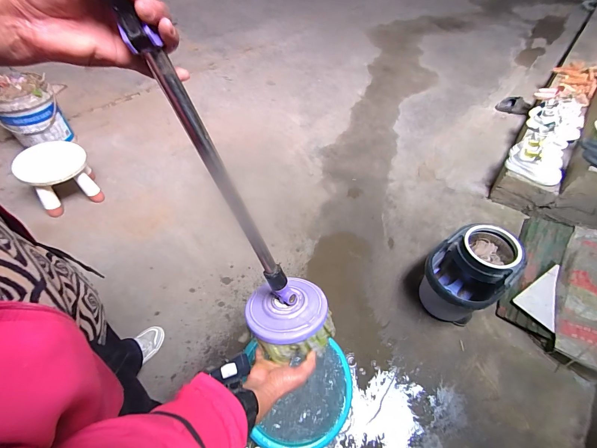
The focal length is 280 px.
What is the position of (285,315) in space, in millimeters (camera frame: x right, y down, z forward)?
(-25, 165, 514)

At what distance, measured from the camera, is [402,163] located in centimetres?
197.1

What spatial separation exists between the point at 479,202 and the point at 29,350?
6.409ft

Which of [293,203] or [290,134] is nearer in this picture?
[293,203]

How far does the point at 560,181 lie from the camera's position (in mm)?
1479

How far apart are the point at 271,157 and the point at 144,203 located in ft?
2.59

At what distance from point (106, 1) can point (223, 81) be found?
2211mm

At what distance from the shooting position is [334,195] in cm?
169.1

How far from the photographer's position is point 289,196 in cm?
170.0

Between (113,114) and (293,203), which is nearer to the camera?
(293,203)

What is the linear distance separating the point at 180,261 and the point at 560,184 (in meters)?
1.98

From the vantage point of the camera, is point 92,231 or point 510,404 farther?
point 92,231

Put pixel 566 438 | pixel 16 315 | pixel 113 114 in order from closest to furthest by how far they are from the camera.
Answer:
pixel 16 315, pixel 566 438, pixel 113 114

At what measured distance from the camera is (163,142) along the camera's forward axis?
72.57 inches

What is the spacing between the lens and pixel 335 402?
0.95m

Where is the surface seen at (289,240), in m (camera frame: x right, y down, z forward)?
(-0.051, 0.087, 1.520)

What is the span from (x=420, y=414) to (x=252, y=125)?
5.913 feet

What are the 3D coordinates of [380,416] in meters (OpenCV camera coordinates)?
(0.309, 0.722, 1.061)

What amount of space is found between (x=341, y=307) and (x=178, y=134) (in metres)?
1.54

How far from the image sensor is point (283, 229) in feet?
5.23

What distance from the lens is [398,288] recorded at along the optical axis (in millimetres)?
1329

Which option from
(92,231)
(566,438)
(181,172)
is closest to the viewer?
(566,438)

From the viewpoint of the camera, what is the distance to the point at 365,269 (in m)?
1.42
